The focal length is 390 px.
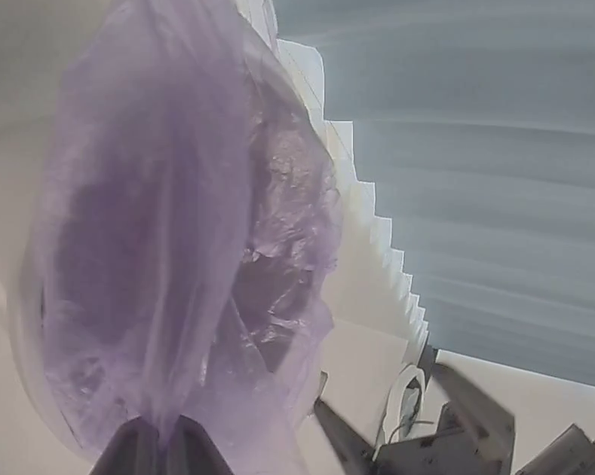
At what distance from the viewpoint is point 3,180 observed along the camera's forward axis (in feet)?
0.893

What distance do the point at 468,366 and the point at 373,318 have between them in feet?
3.815

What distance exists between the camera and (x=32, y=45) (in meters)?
0.277

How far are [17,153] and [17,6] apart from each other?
144 millimetres

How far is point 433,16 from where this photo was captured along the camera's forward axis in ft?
1.486

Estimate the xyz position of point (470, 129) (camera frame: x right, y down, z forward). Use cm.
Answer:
(32.2, -18.8, 70.8)

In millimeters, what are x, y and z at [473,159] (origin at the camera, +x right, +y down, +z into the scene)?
(340, -142, 748)

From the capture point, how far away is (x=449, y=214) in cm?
95.2

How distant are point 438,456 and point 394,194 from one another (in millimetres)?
767

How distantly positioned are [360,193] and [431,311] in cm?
89.8

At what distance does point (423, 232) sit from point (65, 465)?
987 millimetres

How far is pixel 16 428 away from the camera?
0.311 meters

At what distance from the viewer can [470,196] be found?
0.865m

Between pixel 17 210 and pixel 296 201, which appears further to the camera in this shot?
pixel 17 210

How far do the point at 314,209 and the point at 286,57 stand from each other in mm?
542

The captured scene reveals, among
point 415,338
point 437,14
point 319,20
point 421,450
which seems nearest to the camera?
point 421,450

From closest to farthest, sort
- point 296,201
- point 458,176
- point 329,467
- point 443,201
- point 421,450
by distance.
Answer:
point 296,201 → point 421,450 → point 458,176 → point 443,201 → point 329,467

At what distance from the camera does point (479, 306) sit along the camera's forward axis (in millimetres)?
1409

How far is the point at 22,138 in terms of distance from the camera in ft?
0.927

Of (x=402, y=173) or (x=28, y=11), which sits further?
(x=402, y=173)

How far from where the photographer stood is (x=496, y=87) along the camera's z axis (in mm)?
581

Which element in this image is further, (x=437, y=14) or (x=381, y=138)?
(x=381, y=138)

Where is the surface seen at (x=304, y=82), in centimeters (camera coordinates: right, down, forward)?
(2.3, -28.5, 71.1)
